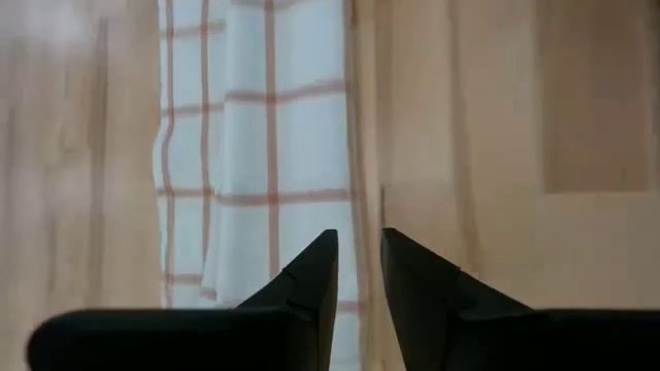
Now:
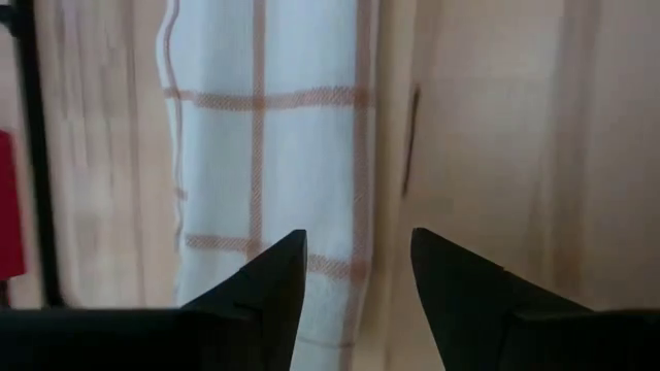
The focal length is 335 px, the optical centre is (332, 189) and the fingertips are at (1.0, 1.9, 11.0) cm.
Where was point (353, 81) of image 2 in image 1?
[347, 185]
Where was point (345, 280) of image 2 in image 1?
[356, 313]
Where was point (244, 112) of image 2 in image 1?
[262, 207]
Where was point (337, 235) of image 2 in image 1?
[349, 283]
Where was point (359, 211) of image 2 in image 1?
[359, 267]
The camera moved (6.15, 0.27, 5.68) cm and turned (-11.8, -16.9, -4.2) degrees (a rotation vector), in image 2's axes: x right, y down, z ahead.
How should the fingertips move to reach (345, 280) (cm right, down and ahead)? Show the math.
Match in image 1: (356, 313)
Lens distortion: small
With the camera's turn undone = (356, 313) rotated by (11.8, 16.9, 4.2) degrees = (450, 249)
Parallax in x = 450 − 345 = 105 px
Pixels from centre = 450 − 332 = 118 px
Depth = (focal length × move right − pixels from centre × move ahead) / parallax = (335 × 6.15 − 118 × 5.68) / 105 = (2060.25 − 670.24) / 105 = 1390.01 / 105 = 13.2 cm
Right of the camera = (x − centre x) × depth / focal length = (345 − 332) × 13.2 / 335 = 0.5 cm
Down from the camera = (y − centre y) × depth / focal length = (280 − 189) × 13.2 / 335 = 3.6 cm
From the fingertips = (right, down, depth) − fingertips = (0.5, 3.6, 13.2) − (1.0, 1.9, 11.0) = (-0.5, 1.7, 2.2) cm
Is that point where the fingertips would close? no
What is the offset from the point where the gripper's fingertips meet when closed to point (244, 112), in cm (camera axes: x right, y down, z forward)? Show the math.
Match in image 1: (262, 207)
Lens distortion: small
With the camera's turn undone = (262, 207) rotated by (11.8, 16.9, 4.2) degrees = (363, 136)
Parallax in x = 363 − 244 = 119 px
Pixels from centre = 363 − 332 = 31 px
Depth = (focal length × move right − pixels from centre × move ahead) / parallax = (335 × 6.15 − 31 × 5.68) / 119 = (2060.25 − 176.08) / 119 = 1884.17 / 119 = 15.8 cm
Right of the camera = (x − centre x) × depth / focal length = (244 − 332) × 15.8 / 335 = -4.2 cm
Down from the camera = (y − centre y) × depth / focal length = (112 − 189) × 15.8 / 335 = -3.6 cm
From the fingertips = (right, down, depth) − fingertips = (-4.2, -3.6, 15.8) − (1.0, 1.9, 11.0) = (-5.2, -5.5, 4.8) cm
Is that point where the fingertips would close? no
